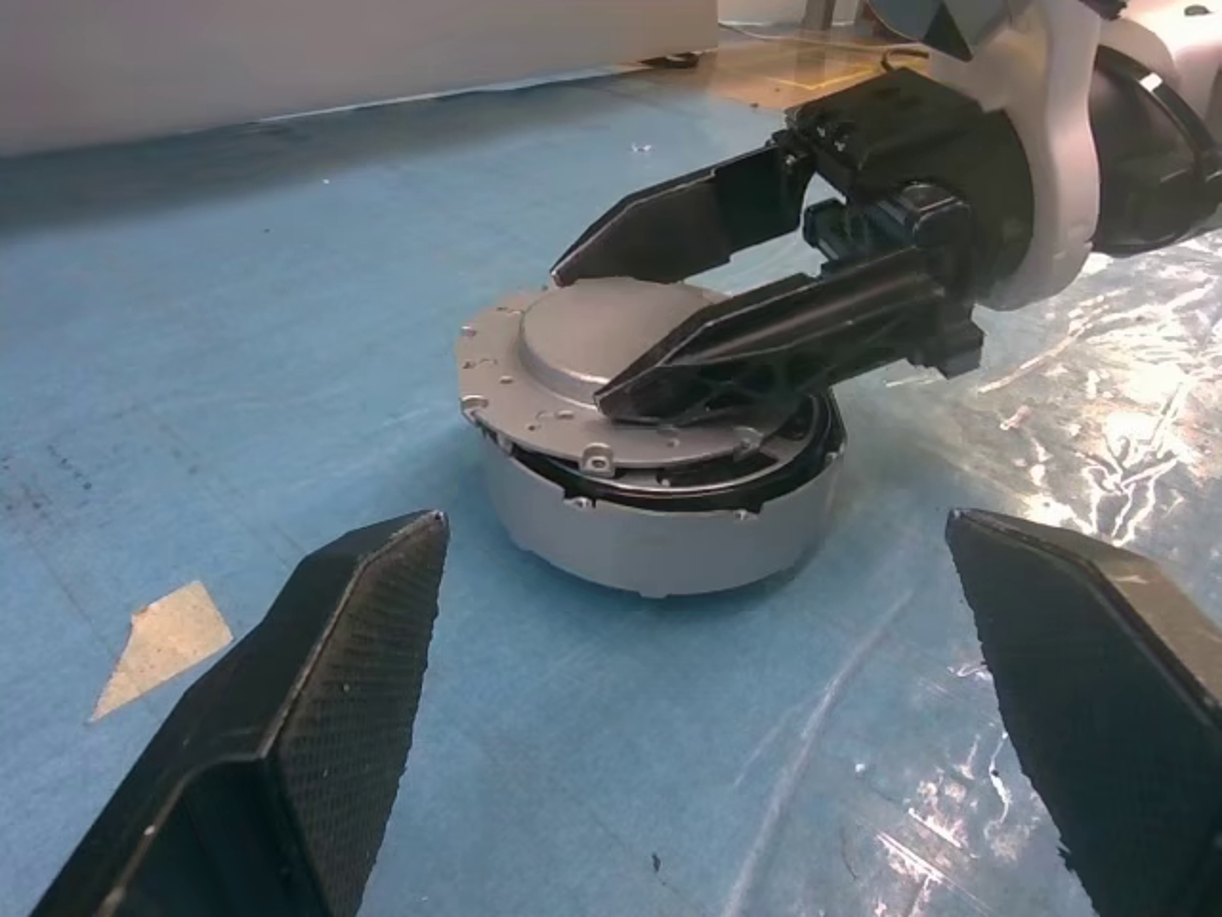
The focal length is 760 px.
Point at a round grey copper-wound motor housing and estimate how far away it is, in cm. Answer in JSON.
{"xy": [652, 511], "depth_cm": 15.9}
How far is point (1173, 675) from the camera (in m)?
0.064
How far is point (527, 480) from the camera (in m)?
0.167
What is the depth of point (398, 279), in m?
0.320
